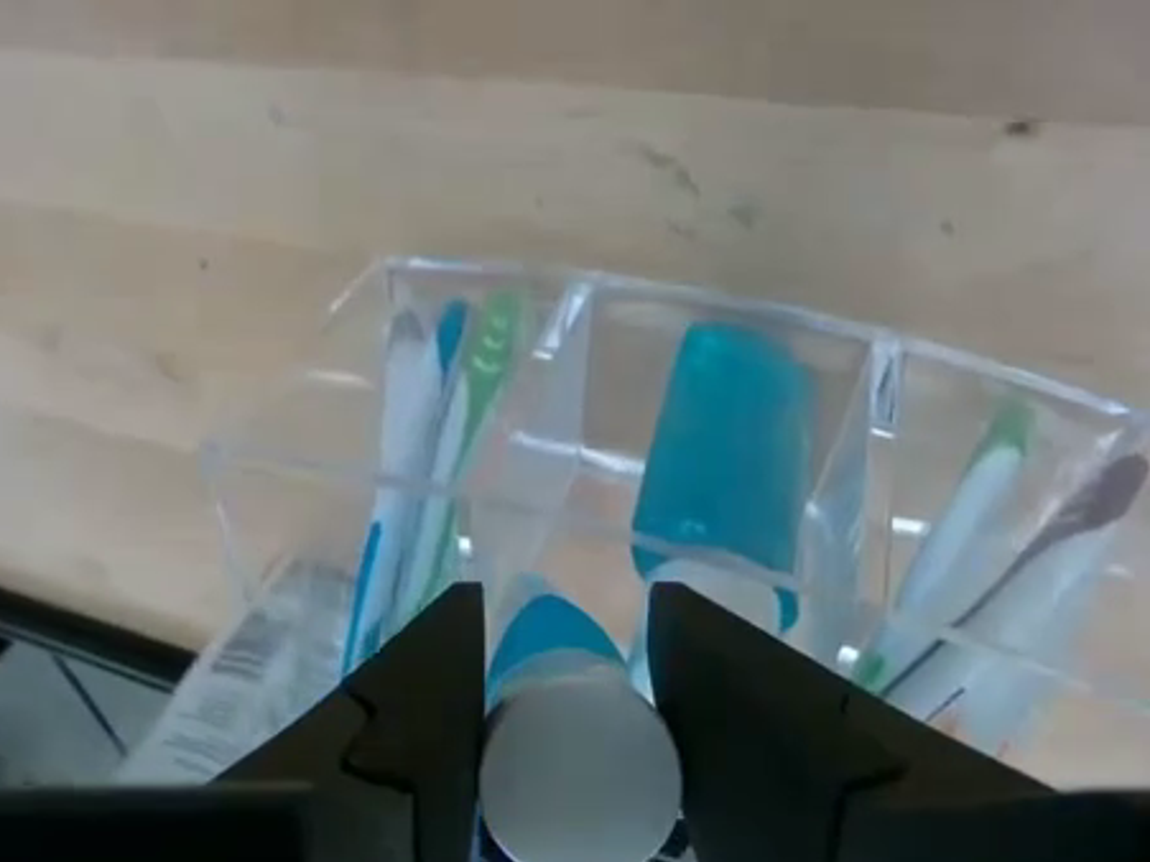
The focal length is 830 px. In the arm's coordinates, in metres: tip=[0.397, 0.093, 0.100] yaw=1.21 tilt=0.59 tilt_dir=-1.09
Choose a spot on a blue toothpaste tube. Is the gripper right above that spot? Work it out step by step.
Blue toothpaste tube: at (564, 763)
Where the gripper would land: (733, 247)
Offset right in the picture ≈ 0.008 m (measured in the arm's xy plane; from this camera angle, the point appears left of the landing spot)
Offset up in the picture ≈ 0.006 m (measured in the arm's xy plane; from this camera angle, the point appears below the landing spot)
Picture right, in the arm's axes = (cos(yaw), sin(yaw)) = (cos(1.21), sin(1.21)) = (0.353, 0.936)
Picture up, in the arm's axes = (-sin(yaw), cos(yaw)) = (-0.936, 0.353)
Move = offset right × picture right + offset up × picture up = 0.008 × (0.353, 0.936) + 0.006 × (-0.936, 0.353) = (-0.003, 0.010) m
Target = tip + move = (0.397, 0.093) + (-0.003, 0.010) = (0.394, 0.103) m
Length of the move = √((-0.003)² + 0.010²) = 0.010 m
Lined up (within 0.02 m)? 0.010 < 0.02, so yes
